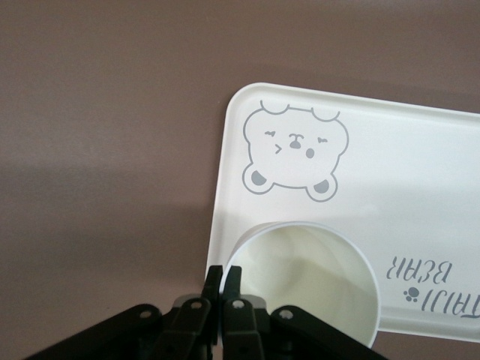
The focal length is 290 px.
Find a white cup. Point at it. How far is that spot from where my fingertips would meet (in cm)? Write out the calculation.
Where the fingertips would meet: at (224, 293), depth: about 16.4 cm
White cup: at (301, 264), depth: about 20.9 cm
Ahead = object depth - fingertip depth = 20.9 - 16.4 = 4.5 cm
Right of the fingertips: about 5.3 cm
Down from the fingertips: about -0.4 cm
Distance = sqrt(ahead^2 + right^2 + down^2) = sqrt(4.5^2 + 5.3^2 + (-0.4)^2) = 7.0 cm
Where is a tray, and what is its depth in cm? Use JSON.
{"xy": [384, 172], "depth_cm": 28.7}
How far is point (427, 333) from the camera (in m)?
0.288
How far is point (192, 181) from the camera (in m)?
0.284
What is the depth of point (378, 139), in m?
0.286
